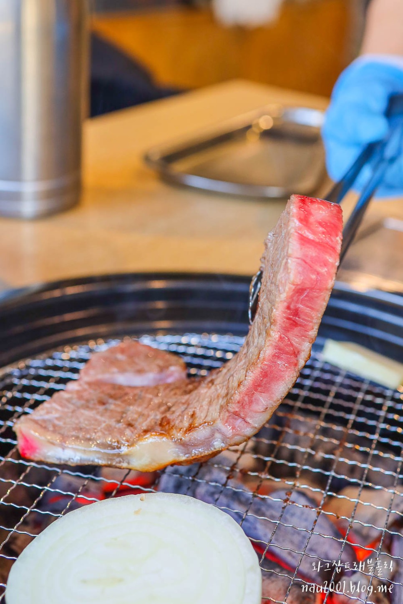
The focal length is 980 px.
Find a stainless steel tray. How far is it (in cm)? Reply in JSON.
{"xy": [249, 155], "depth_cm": 98.5}
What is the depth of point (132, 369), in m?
0.578
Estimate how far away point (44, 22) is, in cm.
72.8
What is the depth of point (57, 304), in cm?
63.5
